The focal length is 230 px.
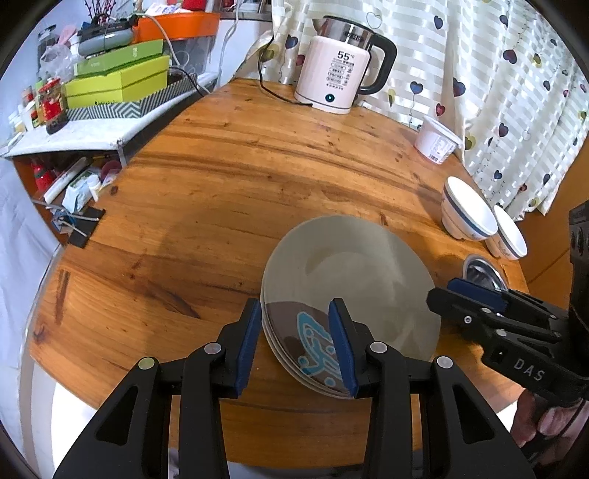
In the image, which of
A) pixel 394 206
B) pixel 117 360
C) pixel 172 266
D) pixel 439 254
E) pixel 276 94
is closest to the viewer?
pixel 117 360

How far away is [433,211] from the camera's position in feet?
1.020

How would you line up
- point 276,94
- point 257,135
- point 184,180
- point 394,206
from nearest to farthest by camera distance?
point 184,180
point 394,206
point 257,135
point 276,94

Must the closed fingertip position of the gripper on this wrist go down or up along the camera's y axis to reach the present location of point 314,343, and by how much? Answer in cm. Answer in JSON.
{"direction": "down", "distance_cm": 2.5}

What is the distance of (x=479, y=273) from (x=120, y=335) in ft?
1.275

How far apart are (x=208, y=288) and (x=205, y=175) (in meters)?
0.140

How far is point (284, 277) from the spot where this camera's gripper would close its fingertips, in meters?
0.027

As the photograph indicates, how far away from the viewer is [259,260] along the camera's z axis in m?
0.192

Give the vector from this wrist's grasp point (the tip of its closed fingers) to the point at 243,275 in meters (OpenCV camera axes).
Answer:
(-0.040, -0.012, 0.051)

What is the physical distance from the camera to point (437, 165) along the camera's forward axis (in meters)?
0.451

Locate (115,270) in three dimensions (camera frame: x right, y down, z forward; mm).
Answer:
(-154, 20, 152)

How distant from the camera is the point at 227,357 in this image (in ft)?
0.241

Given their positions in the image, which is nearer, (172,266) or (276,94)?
(172,266)

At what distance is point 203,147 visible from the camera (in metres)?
0.270

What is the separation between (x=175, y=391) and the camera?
0.203ft

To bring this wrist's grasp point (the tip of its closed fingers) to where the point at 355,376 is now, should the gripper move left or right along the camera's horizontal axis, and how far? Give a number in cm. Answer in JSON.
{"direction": "right", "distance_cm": 2.2}

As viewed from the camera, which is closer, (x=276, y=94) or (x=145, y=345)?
(x=145, y=345)

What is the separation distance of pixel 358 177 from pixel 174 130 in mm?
292

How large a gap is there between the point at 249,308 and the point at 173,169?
216 millimetres

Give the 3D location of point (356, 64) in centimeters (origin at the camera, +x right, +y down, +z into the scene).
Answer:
(13.9, -39.4, 35.6)

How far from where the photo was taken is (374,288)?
0.169 meters

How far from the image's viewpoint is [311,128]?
1.209ft

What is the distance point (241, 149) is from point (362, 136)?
0.260 metres

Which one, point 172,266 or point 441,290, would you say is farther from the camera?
point 172,266

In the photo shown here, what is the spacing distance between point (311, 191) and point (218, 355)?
0.221 m

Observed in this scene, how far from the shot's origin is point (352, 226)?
7.62 inches

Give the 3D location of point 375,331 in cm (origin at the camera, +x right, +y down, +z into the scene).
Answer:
(5.9, 6.1, 14.8)
